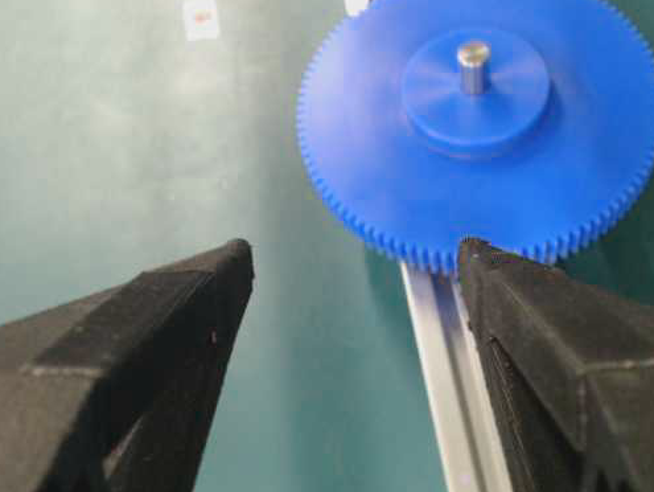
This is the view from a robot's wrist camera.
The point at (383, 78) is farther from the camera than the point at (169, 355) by 23.8 cm.
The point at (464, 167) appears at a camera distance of 32.8 cm.
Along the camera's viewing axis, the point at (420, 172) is 33.0 cm out.
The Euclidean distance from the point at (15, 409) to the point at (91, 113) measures 38.3 cm.
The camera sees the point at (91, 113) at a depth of 44.5 cm.
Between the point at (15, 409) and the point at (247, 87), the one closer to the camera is the point at (15, 409).
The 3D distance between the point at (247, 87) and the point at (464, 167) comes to 14.9 cm.
